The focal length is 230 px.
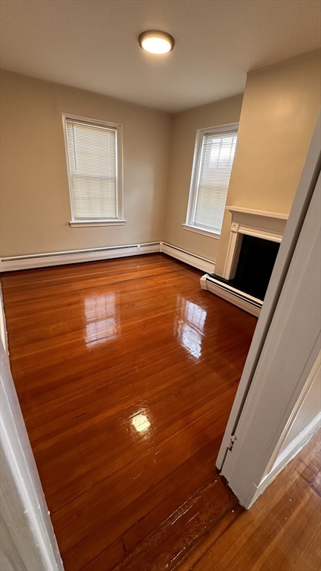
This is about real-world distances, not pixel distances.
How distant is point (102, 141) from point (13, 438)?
4.01 meters

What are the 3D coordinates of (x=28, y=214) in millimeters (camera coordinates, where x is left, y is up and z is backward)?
(1858, 1000, -3266)

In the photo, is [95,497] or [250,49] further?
[250,49]

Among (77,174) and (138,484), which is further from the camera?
(77,174)

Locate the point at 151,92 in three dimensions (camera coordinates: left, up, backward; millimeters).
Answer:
(112, 2530, -3041)

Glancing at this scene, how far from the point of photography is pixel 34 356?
1908mm

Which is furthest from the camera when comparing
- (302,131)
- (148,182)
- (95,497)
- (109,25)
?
(148,182)

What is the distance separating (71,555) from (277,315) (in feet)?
4.06

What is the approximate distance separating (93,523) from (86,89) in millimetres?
4226

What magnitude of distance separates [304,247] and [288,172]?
2.10 m

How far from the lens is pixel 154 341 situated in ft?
7.12

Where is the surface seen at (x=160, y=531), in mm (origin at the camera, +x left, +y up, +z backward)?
(2, -1068, -1005)

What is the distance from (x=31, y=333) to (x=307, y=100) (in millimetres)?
3269

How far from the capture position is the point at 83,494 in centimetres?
111

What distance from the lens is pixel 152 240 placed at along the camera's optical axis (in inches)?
182

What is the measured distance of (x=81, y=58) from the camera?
2270 mm

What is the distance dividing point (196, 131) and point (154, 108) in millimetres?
797

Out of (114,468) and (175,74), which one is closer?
(114,468)

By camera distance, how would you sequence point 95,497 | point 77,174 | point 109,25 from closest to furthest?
point 95,497 → point 109,25 → point 77,174

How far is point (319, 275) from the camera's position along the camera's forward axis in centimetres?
63

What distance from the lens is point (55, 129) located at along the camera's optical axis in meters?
3.09

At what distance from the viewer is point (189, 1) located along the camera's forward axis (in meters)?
1.50

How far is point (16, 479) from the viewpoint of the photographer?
41 cm
